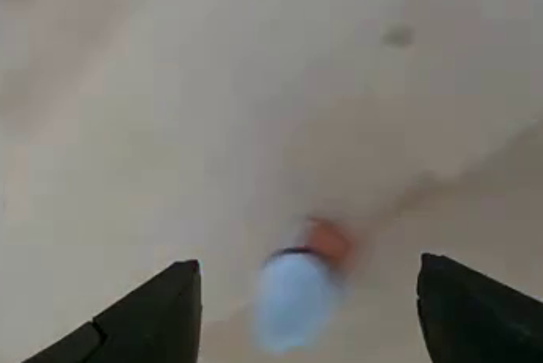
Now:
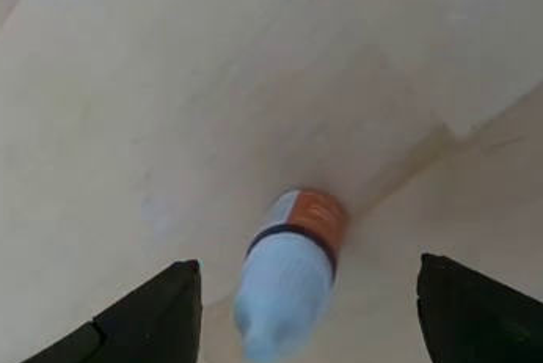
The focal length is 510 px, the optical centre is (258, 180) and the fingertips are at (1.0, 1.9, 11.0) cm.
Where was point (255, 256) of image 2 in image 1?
[268, 273]
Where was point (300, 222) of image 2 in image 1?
[309, 243]
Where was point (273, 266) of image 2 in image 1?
[284, 282]
